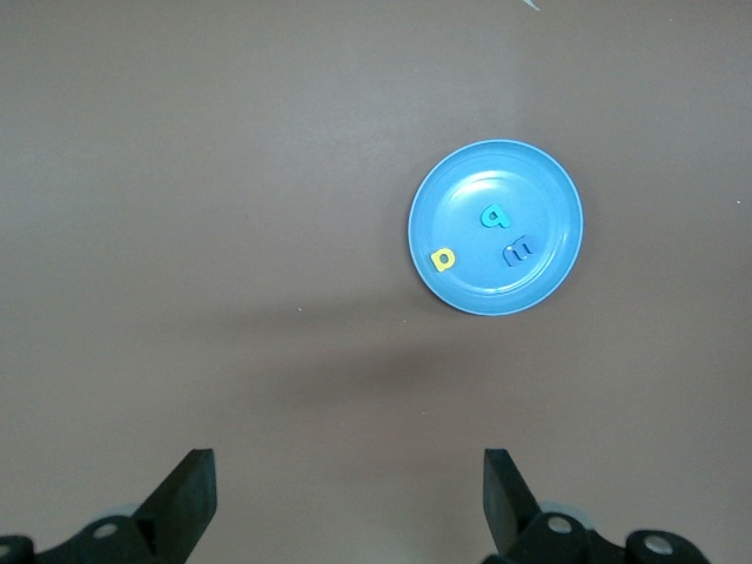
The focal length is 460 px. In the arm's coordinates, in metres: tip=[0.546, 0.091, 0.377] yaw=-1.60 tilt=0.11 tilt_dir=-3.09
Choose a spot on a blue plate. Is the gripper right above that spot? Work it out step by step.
Blue plate: at (471, 283)
Spot straight below the gripper: (367, 274)
Error right in the image ≈ 0.121 m
Error up in the image ≈ -0.011 m
Image right, in the arm's axes = (cos(yaw), sin(yaw)) = (cos(-1.60), sin(-1.60)) = (-0.029, -1.000)
Image up, in the arm's axes = (-sin(yaw), cos(yaw)) = (1.000, -0.029)
Move = error right × image right + error up × image up = 0.121 × (-0.029, -1.000) + (-0.011) × (1.000, -0.029) = (-0.015, -0.121) m
Target = tip + move = (0.546, 0.091) + (-0.015, -0.121) = (0.531, -0.030) m
Distance to move = √((-0.015)² + (-0.121)²) = 0.122 m
Lined up (within 0.02 m)? 0.122 ≥ 0.02, so no
